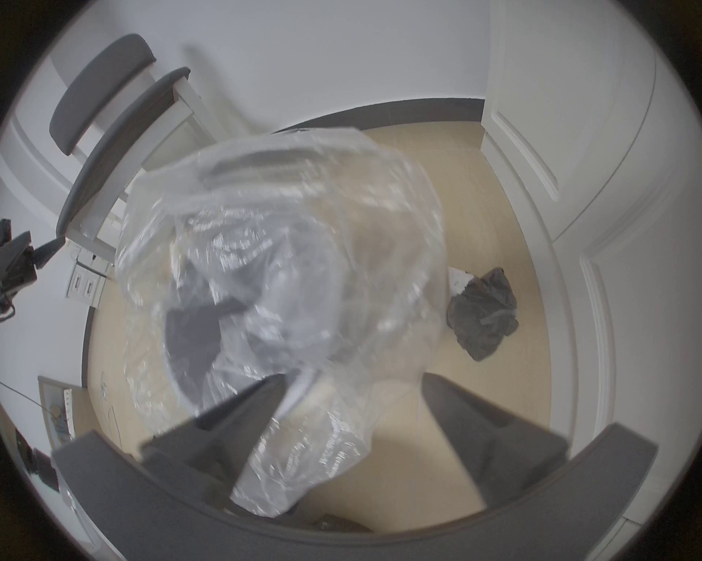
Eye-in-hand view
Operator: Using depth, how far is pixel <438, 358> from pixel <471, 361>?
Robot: 6.0cm.
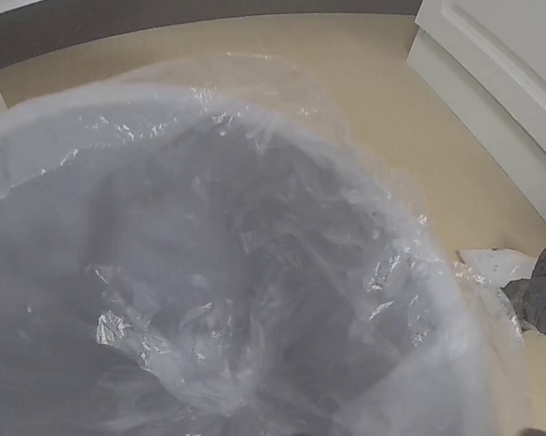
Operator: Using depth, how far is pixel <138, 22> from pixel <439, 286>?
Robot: 70.1cm.
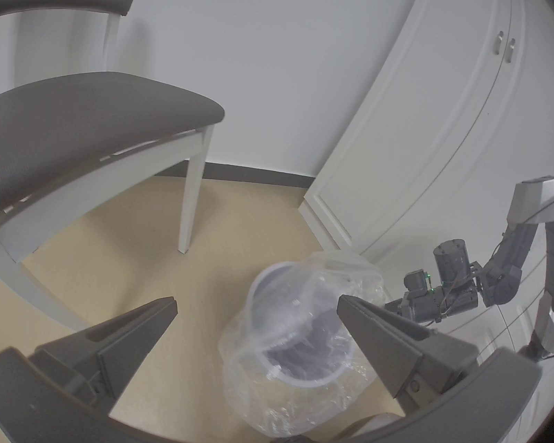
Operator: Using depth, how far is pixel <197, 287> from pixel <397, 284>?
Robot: 64.1cm.
